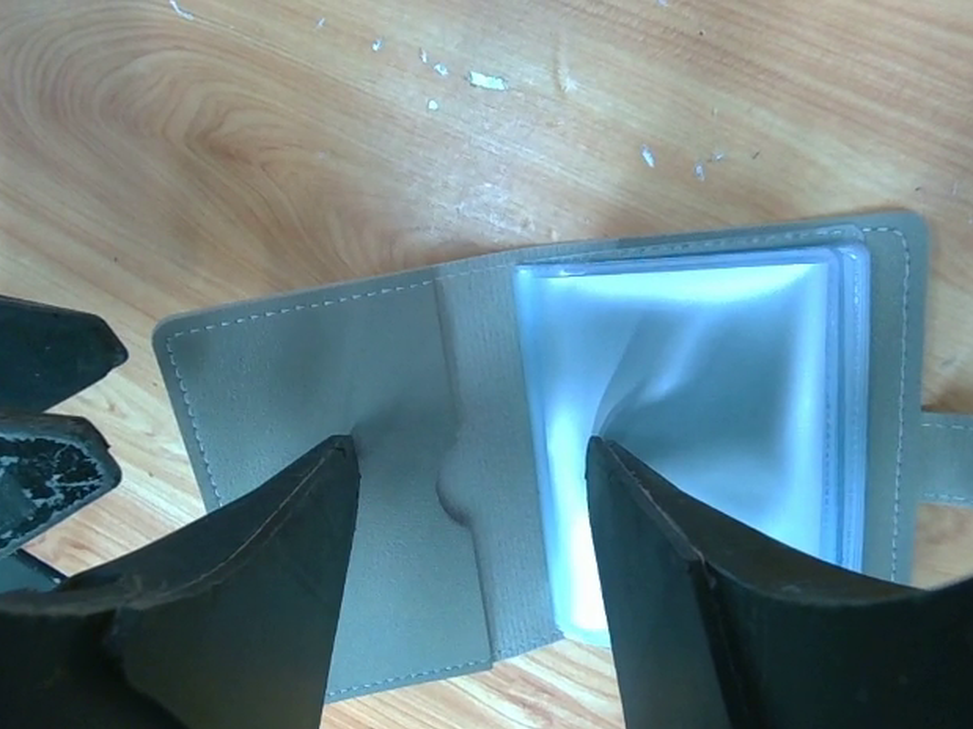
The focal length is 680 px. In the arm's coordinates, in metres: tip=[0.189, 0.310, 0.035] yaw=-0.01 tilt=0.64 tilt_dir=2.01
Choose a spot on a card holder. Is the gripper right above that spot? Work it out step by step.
Card holder: pixel (401, 360)
Spot straight below the gripper: (461, 440)
Gap right in the image ≈ -0.012 m
Gap up in the image ≈ 0.019 m
Image right, in the arm's axes = (cos(yaw), sin(yaw)) = (cos(-0.01), sin(-0.01)) = (1.000, -0.010)
Image up, in the arm's axes = (-sin(yaw), cos(yaw)) = (0.010, 1.000)
Move = gap right × image right + gap up × image up = -0.012 × (1.000, -0.010) + 0.019 × (0.010, 1.000) = (-0.012, 0.019) m
Goal = tip + move = (0.189, 0.310) + (-0.012, 0.019) = (0.177, 0.329) m
Length of the move = √((-0.012)² + 0.019²) = 0.022 m
Lined up (within 0.02 m)? 0.022 ≥ 0.02, so no
